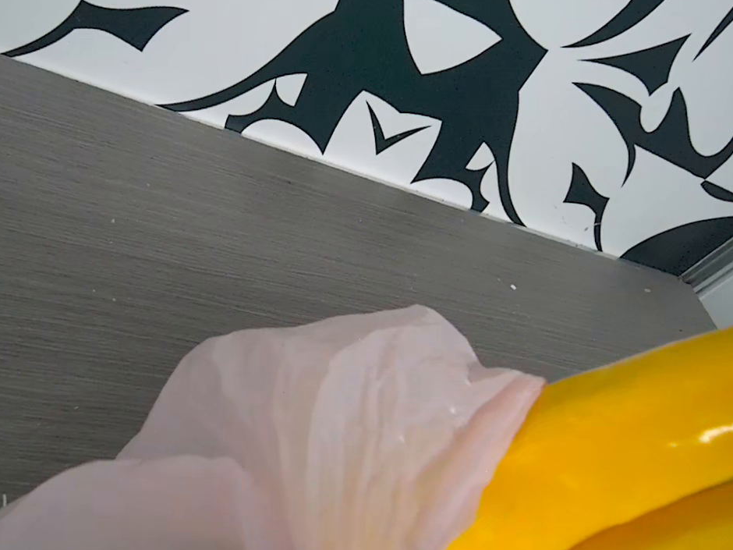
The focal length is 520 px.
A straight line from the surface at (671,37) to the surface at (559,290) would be 27.2 cm long.
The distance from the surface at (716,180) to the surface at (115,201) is 77.5 cm.
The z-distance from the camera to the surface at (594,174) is 74.5 cm.
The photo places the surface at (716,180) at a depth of 79.8 cm.
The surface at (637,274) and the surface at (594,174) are 16.9 cm apart.
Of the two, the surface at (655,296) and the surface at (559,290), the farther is the surface at (655,296).
